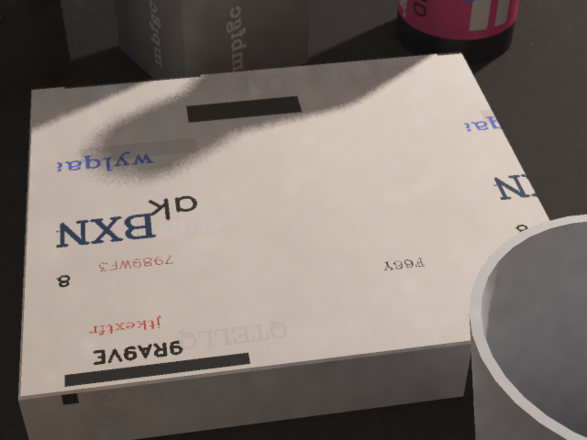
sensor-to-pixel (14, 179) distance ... 45.0 cm.
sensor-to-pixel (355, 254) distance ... 37.3 cm.
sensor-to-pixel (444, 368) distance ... 34.8 cm.
